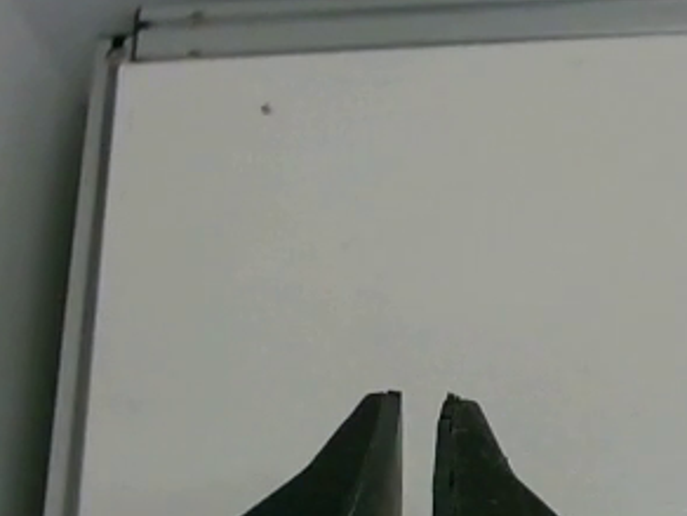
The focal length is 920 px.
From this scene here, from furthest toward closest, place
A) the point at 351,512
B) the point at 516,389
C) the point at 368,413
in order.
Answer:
1. the point at 516,389
2. the point at 368,413
3. the point at 351,512

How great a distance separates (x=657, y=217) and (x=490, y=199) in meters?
0.093

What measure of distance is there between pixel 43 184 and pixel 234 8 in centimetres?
17.3

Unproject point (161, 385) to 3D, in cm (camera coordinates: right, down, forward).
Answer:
(-9.2, 6.5, 48.4)

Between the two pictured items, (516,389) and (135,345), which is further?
(135,345)

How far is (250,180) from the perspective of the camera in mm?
533

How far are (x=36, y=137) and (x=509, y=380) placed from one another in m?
0.363

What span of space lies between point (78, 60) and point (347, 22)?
20.5 cm

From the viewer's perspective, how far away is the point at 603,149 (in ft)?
1.696

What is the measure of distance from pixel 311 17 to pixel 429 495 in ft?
1.036

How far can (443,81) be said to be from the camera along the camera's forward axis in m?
0.549

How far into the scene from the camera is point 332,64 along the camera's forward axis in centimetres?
56.3

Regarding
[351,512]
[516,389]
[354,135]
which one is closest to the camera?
[351,512]

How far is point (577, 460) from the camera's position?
441 millimetres

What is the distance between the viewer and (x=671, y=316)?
468mm

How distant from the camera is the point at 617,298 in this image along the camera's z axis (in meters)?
0.476

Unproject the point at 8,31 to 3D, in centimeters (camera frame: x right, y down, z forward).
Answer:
(-20.8, -14.1, 61.3)

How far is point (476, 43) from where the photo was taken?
562 millimetres

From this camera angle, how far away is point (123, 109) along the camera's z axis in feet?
1.845

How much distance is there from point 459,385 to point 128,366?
17.1 centimetres

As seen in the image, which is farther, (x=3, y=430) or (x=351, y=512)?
(x=3, y=430)

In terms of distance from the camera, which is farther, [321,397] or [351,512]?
[321,397]

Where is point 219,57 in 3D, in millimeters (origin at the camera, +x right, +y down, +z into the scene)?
(-74, -122, 584)
